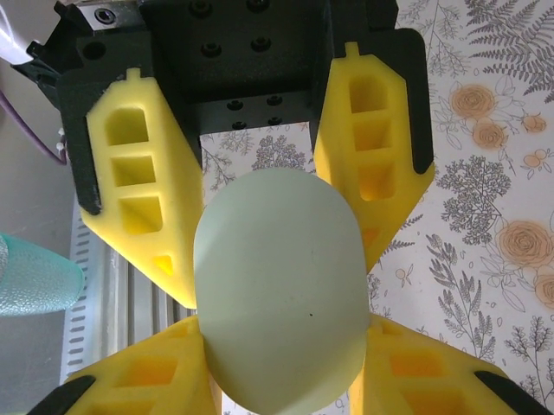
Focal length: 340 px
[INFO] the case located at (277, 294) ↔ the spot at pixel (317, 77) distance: 7.4 cm.
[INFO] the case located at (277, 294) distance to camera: 7.5 cm.
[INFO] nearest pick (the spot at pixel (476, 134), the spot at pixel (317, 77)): The spot at pixel (317, 77).
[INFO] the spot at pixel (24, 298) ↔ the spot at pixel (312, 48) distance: 34.2 cm.
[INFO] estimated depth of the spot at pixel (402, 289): 29.3 cm.
